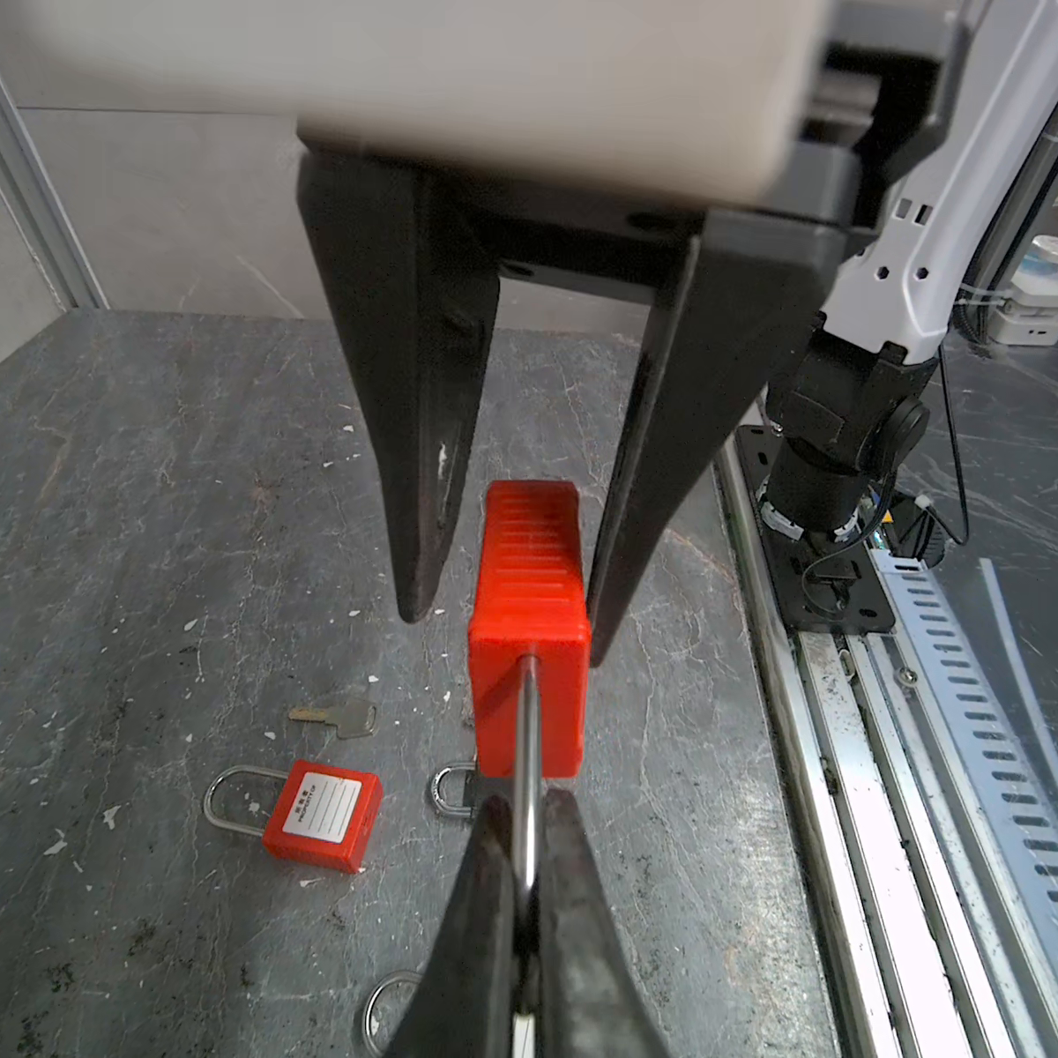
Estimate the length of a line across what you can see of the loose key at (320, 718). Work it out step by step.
Actual size ~ 5.1 cm
Endpoints: (288, 718), (376, 718)
Size in the image = 376 - 288 = 88 px
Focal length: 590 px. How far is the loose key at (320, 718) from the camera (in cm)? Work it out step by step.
Distance from the camera = focal length * actual size / size in the image = 590 * 5.1 / 88 = 34.2 cm
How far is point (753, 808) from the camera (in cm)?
31.3
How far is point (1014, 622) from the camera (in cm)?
39.2
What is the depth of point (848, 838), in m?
0.307
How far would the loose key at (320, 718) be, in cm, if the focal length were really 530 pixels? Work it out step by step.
Distance from the camera = focal length * actual size / size in the image = 530 * 5.1 / 88 = 30.7 cm
